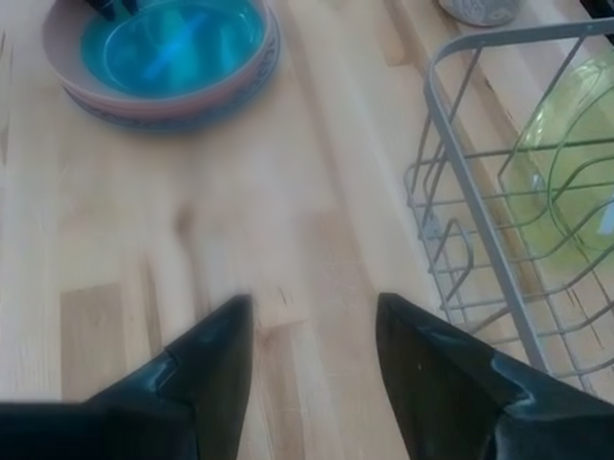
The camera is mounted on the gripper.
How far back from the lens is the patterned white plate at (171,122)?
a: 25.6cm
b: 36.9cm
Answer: b: 36.9cm
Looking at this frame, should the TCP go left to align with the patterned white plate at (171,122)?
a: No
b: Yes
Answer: b: Yes
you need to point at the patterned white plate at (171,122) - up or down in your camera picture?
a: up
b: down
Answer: a: up
